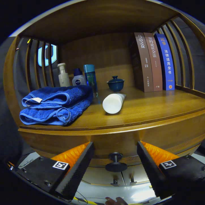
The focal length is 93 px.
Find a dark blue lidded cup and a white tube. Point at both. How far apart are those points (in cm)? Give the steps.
Dark blue lidded cup: pixel (115, 83), depth ≈ 34.2 cm
White tube: pixel (113, 103), depth ≈ 17.2 cm
Difference across the image ≈ 9.2 cm
Depth difference = 34.2 − 17.2 = 17.0 cm
Total distance = √(difference across the image² + depth difference²) = √(9.2² + 17.0²) = 19.3 cm
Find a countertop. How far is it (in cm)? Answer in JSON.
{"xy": [153, 108], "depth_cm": 18.0}
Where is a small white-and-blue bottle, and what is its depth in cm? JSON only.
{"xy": [78, 78], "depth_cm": 34.1}
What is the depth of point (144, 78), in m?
0.30
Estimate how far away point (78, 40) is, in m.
0.35
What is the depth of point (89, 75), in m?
0.31
